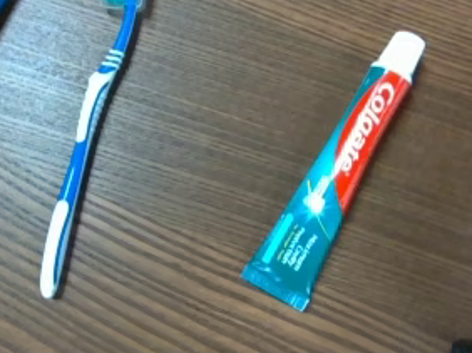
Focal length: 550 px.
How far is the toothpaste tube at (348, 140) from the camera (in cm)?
26.8
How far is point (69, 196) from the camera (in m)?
0.274
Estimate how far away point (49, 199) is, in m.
0.282
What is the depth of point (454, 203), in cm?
27.2
